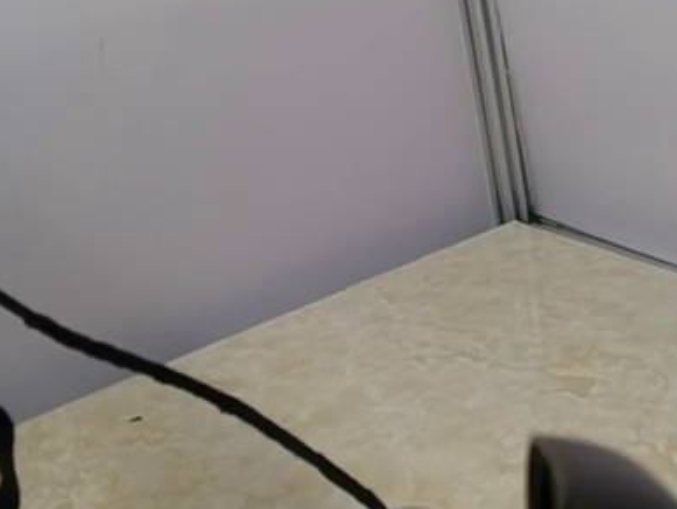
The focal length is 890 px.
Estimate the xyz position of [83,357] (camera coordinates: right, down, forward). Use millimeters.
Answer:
(-255, 102, 874)

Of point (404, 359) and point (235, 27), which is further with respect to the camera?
point (235, 27)

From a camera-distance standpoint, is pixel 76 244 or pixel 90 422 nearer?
pixel 90 422

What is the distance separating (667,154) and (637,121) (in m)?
0.047

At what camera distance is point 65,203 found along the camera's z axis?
83.3 cm

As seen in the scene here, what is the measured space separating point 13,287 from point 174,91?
0.793 feet

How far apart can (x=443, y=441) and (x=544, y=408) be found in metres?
0.079

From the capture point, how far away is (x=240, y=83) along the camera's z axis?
884mm

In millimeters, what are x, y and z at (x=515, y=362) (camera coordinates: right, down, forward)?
(143, 88, 708)

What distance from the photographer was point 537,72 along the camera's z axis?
3.110 ft

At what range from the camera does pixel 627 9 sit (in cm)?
78.9

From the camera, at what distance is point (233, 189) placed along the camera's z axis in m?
0.906

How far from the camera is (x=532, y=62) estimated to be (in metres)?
0.950

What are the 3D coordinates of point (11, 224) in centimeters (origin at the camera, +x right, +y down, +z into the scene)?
(-30.5, -2.9, 81.3)

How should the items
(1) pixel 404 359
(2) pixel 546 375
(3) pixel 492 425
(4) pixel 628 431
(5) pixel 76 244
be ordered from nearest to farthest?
(4) pixel 628 431, (3) pixel 492 425, (2) pixel 546 375, (1) pixel 404 359, (5) pixel 76 244

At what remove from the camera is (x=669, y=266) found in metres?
0.842

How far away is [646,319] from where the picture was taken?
72.2 centimetres

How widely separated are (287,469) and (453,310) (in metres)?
0.259

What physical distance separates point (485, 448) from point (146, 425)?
11.91 inches

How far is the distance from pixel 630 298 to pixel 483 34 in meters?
0.372

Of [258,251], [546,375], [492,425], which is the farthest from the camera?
[258,251]

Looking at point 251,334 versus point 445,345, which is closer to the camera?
point 445,345

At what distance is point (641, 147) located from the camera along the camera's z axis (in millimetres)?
837
